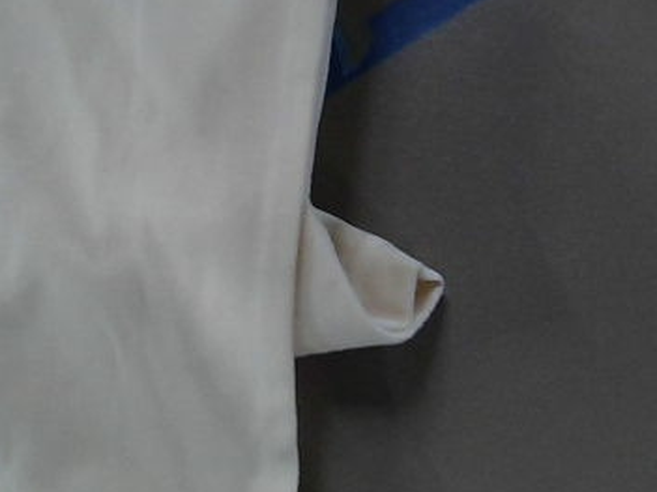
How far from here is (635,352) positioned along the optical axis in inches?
7.47

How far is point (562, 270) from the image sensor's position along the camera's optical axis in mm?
191

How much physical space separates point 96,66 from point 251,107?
0.039 meters

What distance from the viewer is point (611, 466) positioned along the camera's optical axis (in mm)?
190

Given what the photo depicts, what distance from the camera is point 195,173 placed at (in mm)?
192

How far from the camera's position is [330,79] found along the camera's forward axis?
0.195 metres

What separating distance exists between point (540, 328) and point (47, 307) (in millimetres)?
111

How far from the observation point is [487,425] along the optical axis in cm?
19.3

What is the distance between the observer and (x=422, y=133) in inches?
7.62

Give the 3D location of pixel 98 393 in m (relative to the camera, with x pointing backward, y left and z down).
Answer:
(-0.194, 0.053, 0.034)

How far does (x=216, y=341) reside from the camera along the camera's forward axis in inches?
7.27

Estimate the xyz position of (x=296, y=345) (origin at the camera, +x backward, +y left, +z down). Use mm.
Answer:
(-186, 7, 21)

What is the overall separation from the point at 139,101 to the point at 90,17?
0.023 meters

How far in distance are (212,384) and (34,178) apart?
0.065m

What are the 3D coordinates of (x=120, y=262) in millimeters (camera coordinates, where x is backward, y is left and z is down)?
(-190, 46, 4)

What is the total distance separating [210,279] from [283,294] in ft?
0.055

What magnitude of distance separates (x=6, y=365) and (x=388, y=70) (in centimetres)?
11.2

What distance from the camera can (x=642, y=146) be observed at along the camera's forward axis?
0.189 metres
